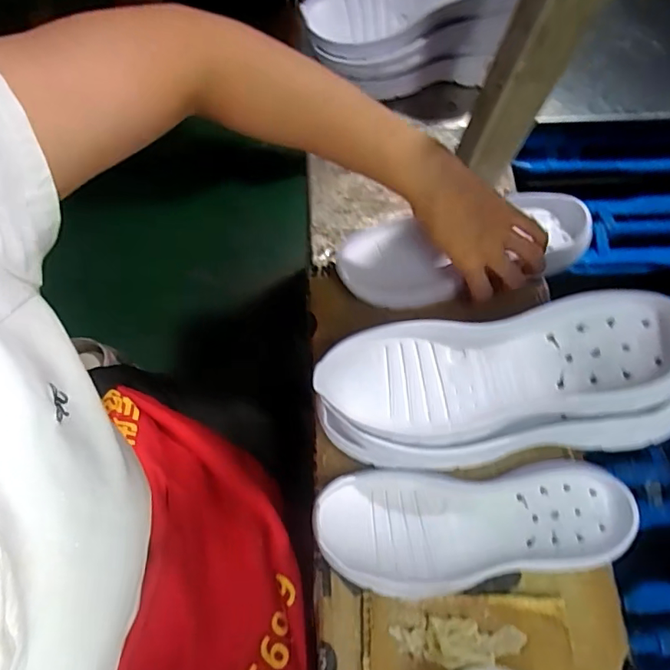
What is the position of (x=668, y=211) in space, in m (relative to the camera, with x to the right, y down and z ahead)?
(0.407, -0.152, 0.634)

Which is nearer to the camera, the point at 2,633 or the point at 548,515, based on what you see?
the point at 2,633

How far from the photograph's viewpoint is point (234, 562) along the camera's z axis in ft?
1.504

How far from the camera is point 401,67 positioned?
0.561m

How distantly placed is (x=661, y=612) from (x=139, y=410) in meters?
0.504

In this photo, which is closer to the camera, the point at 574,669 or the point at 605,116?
the point at 574,669

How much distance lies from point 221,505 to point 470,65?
1.815 feet

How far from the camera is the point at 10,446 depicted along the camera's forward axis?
0.215m

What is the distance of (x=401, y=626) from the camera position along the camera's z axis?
1.338 feet

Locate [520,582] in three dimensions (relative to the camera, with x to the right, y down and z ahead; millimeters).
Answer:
(154, 205, 434)

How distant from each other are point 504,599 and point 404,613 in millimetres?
84

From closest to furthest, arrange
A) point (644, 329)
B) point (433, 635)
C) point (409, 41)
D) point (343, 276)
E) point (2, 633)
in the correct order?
1. point (2, 633)
2. point (644, 329)
3. point (433, 635)
4. point (343, 276)
5. point (409, 41)

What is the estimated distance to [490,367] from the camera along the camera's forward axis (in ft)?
1.318

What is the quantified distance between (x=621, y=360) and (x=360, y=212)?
29.8cm

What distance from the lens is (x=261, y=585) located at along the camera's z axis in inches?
18.55

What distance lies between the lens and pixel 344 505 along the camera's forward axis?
42.4 cm

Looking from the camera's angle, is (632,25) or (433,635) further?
(632,25)

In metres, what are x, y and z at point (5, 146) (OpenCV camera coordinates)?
(-0.152, -0.087, 0.222)

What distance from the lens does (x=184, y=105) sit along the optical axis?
316 mm

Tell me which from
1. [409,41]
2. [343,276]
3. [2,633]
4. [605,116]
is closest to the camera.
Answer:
[2,633]

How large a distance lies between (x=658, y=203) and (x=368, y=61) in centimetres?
39.8

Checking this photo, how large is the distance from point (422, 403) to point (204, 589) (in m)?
0.246

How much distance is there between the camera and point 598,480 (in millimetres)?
442
